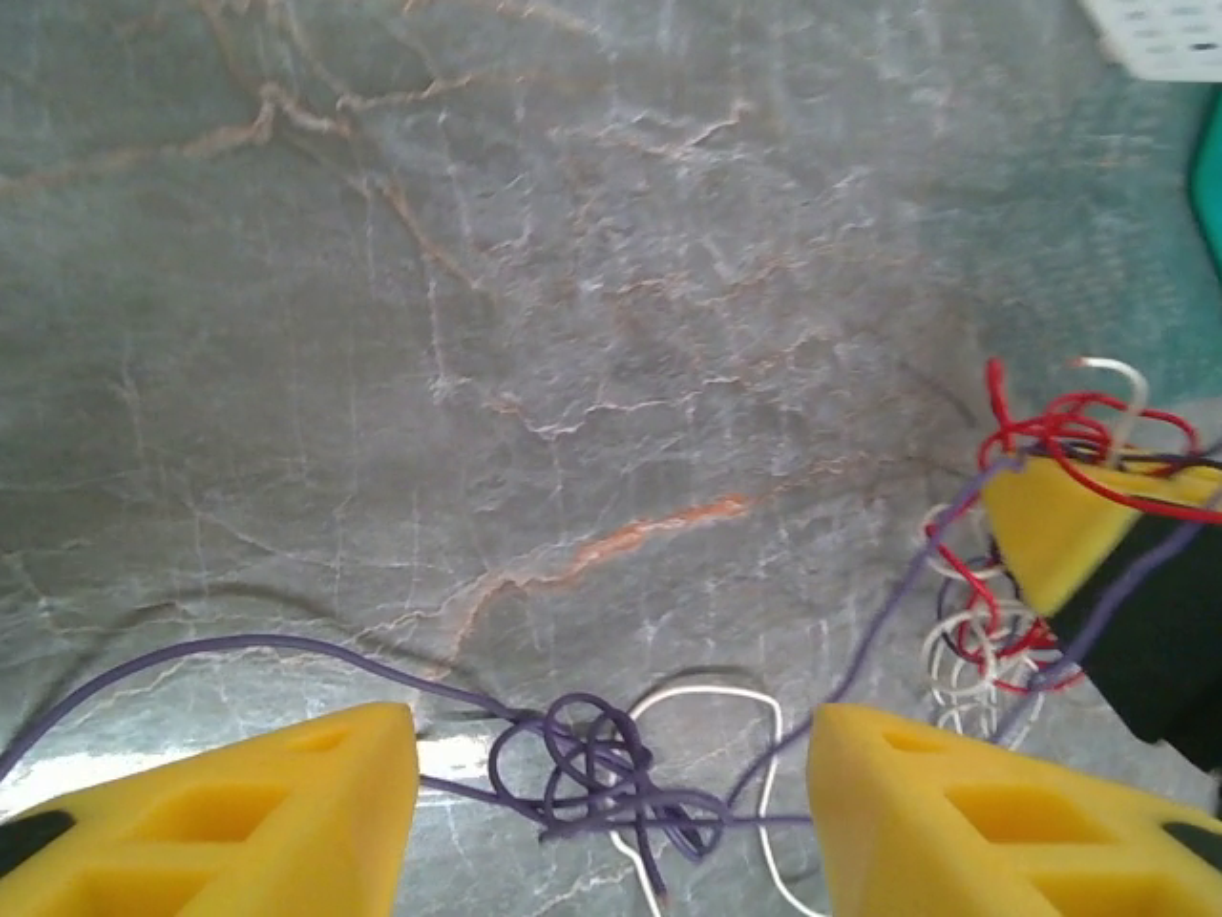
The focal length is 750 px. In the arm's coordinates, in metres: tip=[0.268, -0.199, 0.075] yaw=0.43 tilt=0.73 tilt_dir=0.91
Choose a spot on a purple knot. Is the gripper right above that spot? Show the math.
Purple knot: at (575, 767)
Spot straight below the gripper: (407, 610)
Gap right in the picture ≈ 0.035 m
Gap up in the picture ≈ -0.044 m
Picture right, in the arm's axes = (cos(yaw), sin(yaw)) = (cos(0.43), sin(0.43)) = (0.909, 0.417)
Picture up, in the arm's axes = (-sin(yaw), cos(yaw)) = (-0.417, 0.909)
Move = gap right * picture right + gap up * picture up = 0.035 * (0.909, 0.417) + (-0.044) * (-0.417, 0.909) = (0.050, -0.025) m
Target = tip + move = (0.268, -0.199) + (0.050, -0.025) = (0.318, -0.224) m
Length of the move = sqrt(0.050^2 + (-0.025)^2) = 0.056 m
Lined up (within 0.02 m)? 0.056 >= 0.02, so no
